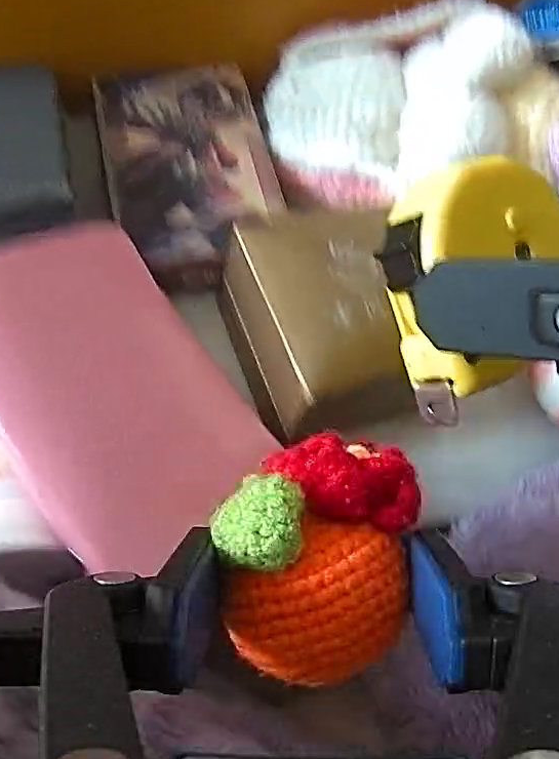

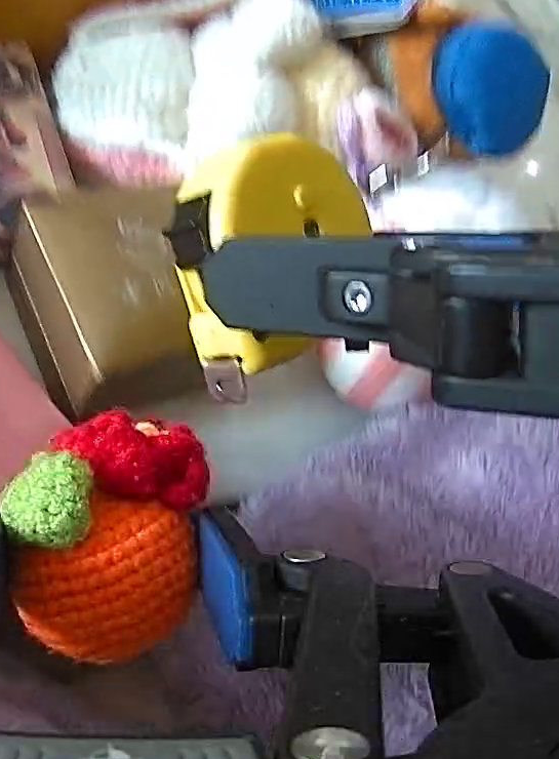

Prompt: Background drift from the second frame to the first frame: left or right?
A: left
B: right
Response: B: right

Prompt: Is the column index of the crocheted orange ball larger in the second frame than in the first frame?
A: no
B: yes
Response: A: no

